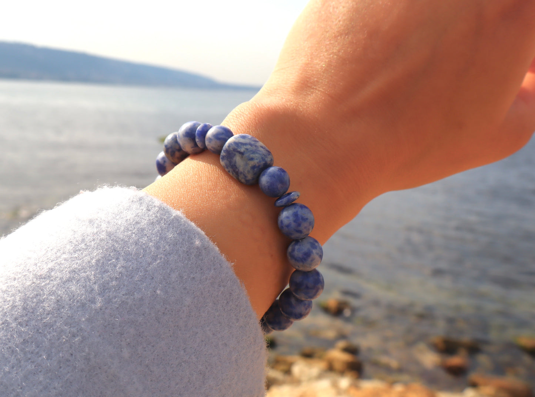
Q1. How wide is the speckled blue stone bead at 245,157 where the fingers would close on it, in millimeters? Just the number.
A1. 13

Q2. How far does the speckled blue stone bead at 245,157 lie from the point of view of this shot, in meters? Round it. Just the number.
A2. 0.14

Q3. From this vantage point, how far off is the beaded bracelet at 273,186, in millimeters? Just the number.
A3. 145

